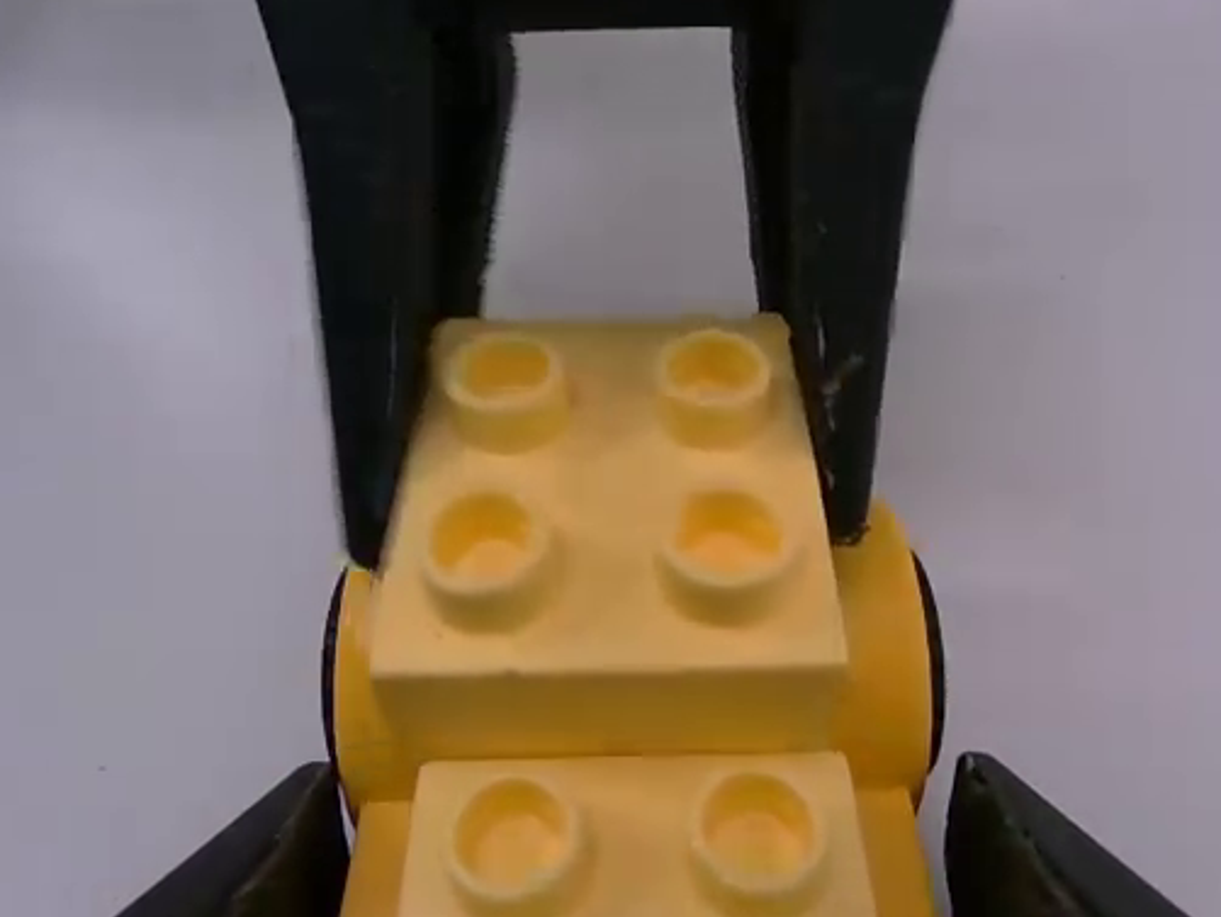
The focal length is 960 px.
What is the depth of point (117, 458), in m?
0.156
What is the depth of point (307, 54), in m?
0.071
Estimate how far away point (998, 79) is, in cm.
23.6
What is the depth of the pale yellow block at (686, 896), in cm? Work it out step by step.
True span ≈ 3.1 cm
Endpoints: (402, 896), (869, 896)
Apparent span = 869 − 402 = 467 px
Depth = focal length × true span ÷ apparent span = 960 × 3.1 ÷ 467 = 6.4 cm
